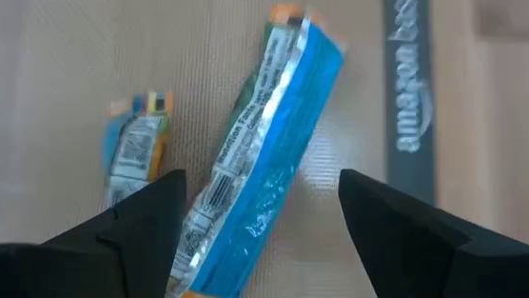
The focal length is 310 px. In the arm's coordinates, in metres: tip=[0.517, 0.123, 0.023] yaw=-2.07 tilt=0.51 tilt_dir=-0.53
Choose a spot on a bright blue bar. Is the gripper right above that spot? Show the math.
Bright blue bar: at (272, 146)
Where the gripper would land: (258, 180)
Gap right in the image ~ 0.006 m
Gap up in the image ~ 0.014 m
Image right, in the arm's axes = (cos(yaw), sin(yaw)) = (cos(-2.07), sin(-2.07)) = (-0.479, -0.878)
Image up, in the arm's axes = (-sin(yaw), cos(yaw)) = (0.878, -0.479)
Move = gap right * image right + gap up * image up = 0.006 * (-0.479, -0.878) + 0.014 * (0.878, -0.479) = (0.009, -0.012) m
New position = tip + move = (0.517, 0.123) + (0.009, -0.012) = (0.526, 0.111) m
Length of the move = sqrt(0.009**2 + (-0.012)**2) = 0.015 m
Lined up (within 0.02 m)? 0.015 < 0.02, so yes
